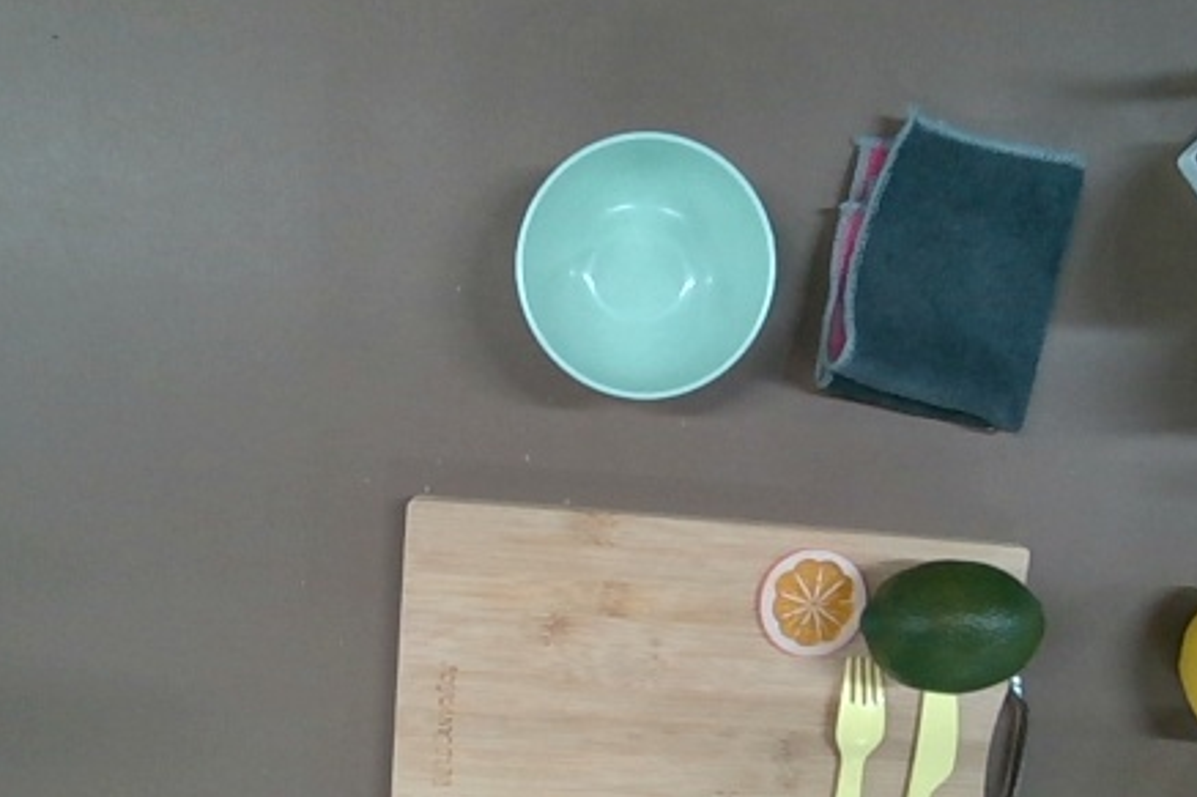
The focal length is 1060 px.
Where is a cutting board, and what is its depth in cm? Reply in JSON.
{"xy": [612, 762], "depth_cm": 57.6}
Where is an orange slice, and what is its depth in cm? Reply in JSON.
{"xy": [814, 590], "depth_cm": 55.8}
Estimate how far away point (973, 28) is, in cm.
52.8
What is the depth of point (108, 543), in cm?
55.6
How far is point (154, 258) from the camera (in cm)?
53.2
